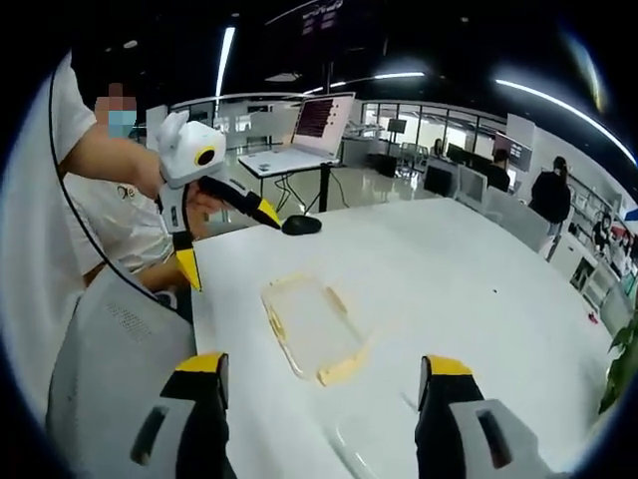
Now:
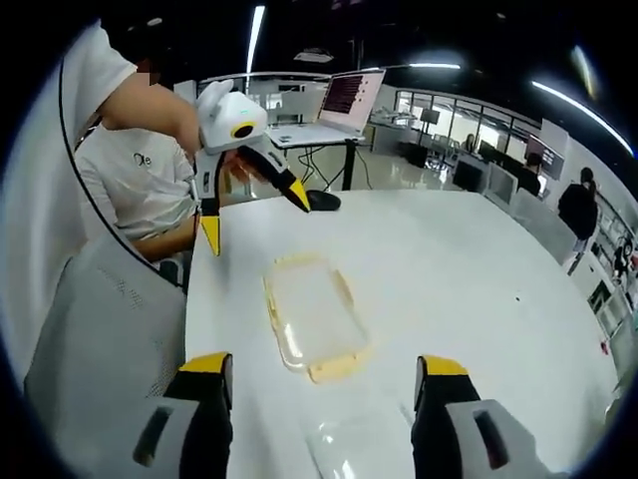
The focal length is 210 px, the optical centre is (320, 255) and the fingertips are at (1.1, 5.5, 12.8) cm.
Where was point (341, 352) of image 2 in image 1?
[342, 356]
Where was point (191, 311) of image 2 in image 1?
[199, 339]
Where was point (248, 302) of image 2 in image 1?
[253, 323]
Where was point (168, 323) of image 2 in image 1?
[177, 350]
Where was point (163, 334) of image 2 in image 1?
[174, 359]
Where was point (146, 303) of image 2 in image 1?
[153, 334]
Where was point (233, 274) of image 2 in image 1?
[233, 300]
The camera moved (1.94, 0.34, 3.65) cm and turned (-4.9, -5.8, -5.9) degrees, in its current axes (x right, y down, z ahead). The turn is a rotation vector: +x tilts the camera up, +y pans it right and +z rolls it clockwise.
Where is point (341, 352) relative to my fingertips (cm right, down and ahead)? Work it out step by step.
Same point in image 1: (342, 356)
Lens distortion: too large to triangulate
Depth by eye ~ 23.1 cm
Right of the camera ~ 2.4 cm
Down from the camera ~ 11.5 cm
Offset = (right, down, depth) - fingertips = (2.4, 11.5, 23.1) - (1.1, 5.5, 12.8) = (1.3, 6.0, 10.3) cm
If I closed now, would that point be between the fingertips? no
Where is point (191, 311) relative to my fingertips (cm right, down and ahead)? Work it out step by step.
Same point in image 1: (199, 339)
Lens distortion: significant, but it mostly cancels in the depth
With the camera's turn undone = (199, 339) rotated by (4.9, 5.8, 5.9) degrees = (222, 304)
Disparity in x = 222 - 191 = 31 px
Pixels from centre = 222 - 320 = -98 px
Depth = (focal length * move right - pixels from centre * move ahead) / disparity = (210 * 1.94 - (-98) * 3.65) / 31 = (407.4 - (-357.7)) / 31 = 765.1 / 31 = 24.7 cm
Right of the camera ~ -18.0 cm
Down from the camera ~ 7.9 cm
Offset = (right, down, depth) - fingertips = (-18.0, 7.9, 24.7) - (1.1, 5.5, 12.8) = (-19.1, 2.4, 11.9) cm
If I closed now, would that point be between the fingertips? no
